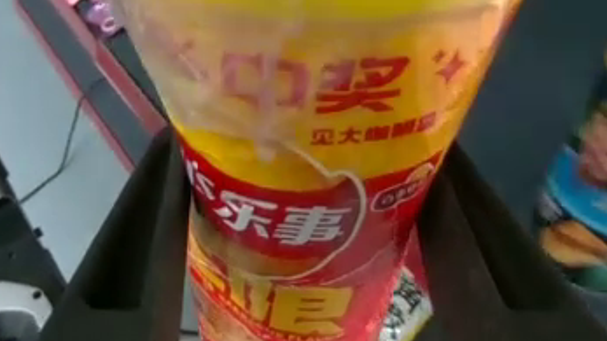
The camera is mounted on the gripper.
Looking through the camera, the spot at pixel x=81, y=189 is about 5 ft away.
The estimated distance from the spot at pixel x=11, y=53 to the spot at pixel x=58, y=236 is 2 ft.
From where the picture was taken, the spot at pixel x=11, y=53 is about 5 ft away.
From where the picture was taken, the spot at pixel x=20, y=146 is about 5 ft away.
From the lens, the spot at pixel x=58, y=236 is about 4 ft away.
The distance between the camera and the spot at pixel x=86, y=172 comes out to 5 ft.
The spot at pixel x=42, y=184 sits 5 ft from the camera.
